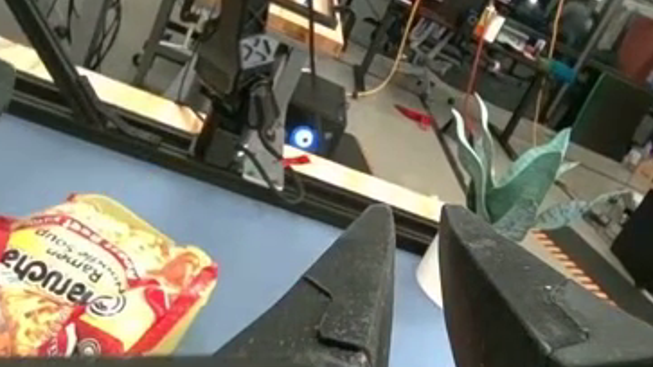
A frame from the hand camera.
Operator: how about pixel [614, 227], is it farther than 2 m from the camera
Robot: Yes.
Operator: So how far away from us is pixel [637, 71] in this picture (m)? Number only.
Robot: 4.41
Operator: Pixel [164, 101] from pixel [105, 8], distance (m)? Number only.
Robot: 1.03
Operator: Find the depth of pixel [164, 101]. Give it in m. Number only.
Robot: 0.79
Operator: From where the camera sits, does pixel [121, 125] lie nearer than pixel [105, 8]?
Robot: Yes.
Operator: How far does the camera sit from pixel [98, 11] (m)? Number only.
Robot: 1.67
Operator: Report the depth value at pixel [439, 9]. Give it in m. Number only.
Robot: 3.94
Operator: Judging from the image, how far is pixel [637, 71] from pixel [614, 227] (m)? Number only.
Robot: 1.38
